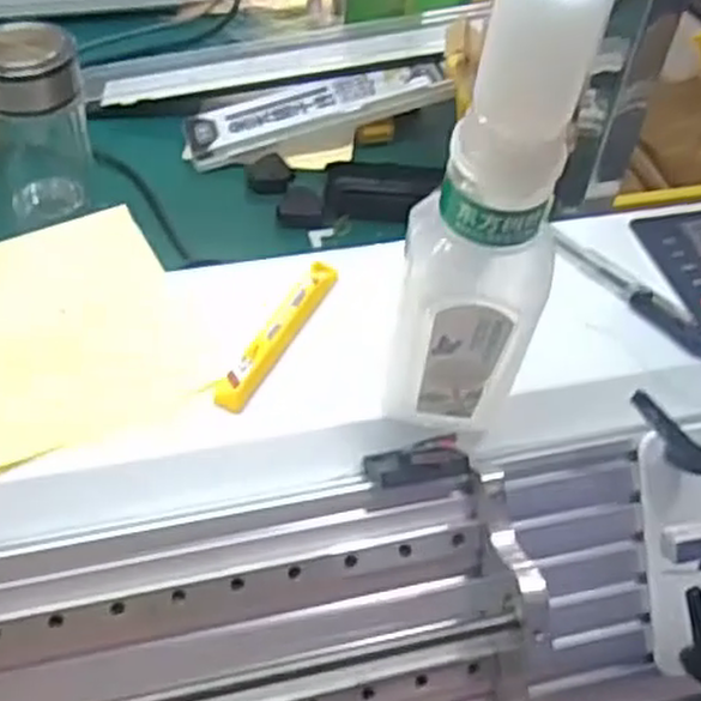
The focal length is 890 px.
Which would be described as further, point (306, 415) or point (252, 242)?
point (252, 242)

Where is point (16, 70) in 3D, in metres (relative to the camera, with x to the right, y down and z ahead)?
(-0.208, -0.174, 0.536)

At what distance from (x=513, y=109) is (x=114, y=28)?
2.447 ft

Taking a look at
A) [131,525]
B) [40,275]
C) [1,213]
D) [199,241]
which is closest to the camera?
[131,525]

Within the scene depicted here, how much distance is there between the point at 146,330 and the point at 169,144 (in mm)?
367

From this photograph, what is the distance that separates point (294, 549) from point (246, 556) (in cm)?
2.1

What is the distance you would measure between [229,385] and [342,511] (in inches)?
3.03

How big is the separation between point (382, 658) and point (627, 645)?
0.422 feet

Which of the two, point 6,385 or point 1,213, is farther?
point 1,213

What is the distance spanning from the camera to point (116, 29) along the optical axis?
926 mm

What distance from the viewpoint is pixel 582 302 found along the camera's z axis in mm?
483

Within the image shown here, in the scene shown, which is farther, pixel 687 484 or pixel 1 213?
pixel 1 213

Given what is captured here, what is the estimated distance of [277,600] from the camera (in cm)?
38.8

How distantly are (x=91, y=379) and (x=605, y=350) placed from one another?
10.33 inches

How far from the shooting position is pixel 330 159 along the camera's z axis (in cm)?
75.4

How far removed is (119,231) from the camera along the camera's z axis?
46.3cm

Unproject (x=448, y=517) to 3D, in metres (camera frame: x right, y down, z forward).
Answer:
(0.044, 0.075, 0.411)

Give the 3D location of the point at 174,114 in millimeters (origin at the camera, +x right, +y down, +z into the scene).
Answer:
(-162, -217, 800)

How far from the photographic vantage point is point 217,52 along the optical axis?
850 millimetres

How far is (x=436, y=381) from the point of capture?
0.389 m

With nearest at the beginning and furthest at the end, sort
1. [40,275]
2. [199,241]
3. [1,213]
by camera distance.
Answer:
[40,275]
[1,213]
[199,241]

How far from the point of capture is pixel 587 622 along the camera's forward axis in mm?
452

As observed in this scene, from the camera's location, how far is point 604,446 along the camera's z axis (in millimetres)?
442
